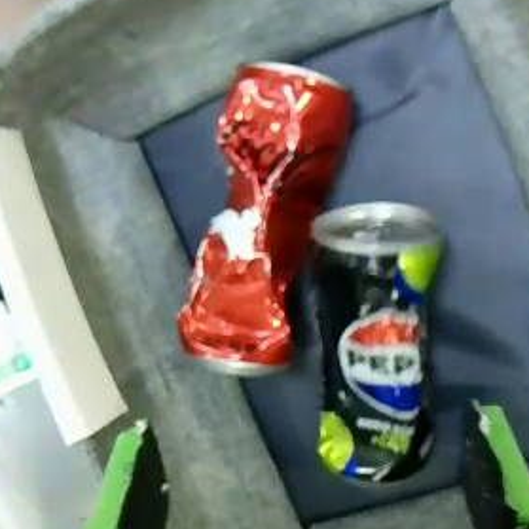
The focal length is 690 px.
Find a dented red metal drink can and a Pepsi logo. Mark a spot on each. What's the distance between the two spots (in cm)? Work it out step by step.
Dented red metal drink can: pixel (260, 209), depth: about 27.4 cm
Pepsi logo: pixel (374, 346), depth: about 28.2 cm
Difference across the image: about 7.2 cm
Depth difference = 28.2 - 27.4 = 0.8 cm
Distance = sqrt(difference across the image^2 + depth difference^2) = sqrt(7.2^2 + 0.8^2) = 7.2 cm
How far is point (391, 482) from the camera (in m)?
0.329
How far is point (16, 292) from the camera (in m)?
0.253
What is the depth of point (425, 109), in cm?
29.5
